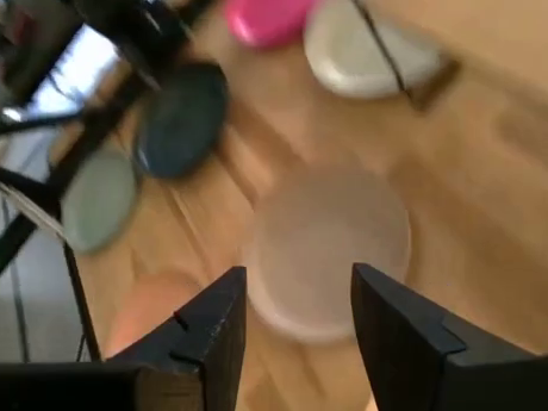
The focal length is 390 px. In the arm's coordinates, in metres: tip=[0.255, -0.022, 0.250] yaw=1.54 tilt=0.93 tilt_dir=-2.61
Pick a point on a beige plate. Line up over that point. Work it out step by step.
Beige plate: at (328, 249)
Going straight down, the gripper lands at: (471, 340)
Error right in the picture ≈ -0.118 m
Error up in the picture ≈ 0.094 m
Picture right, in the arm's axes = (cos(yaw), sin(yaw)) = (cos(1.54), sin(1.54)) = (0.031, 1.000)
Picture up, in the arm's axes = (-sin(yaw), cos(yaw)) = (-1.000, 0.031)
Move = error right × picture right + error up × picture up = -0.118 × (0.031, 1.000) + 0.094 × (-1.000, 0.031) = (-0.098, -0.115) m
Target = tip + move = (0.255, -0.022) + (-0.098, -0.115) = (0.157, -0.137) m
Distance to move = √((-0.098)² + (-0.115)²) = 0.151 m
Lined up before the move (within 0.02 m)? 0.151 ≥ 0.02, so no
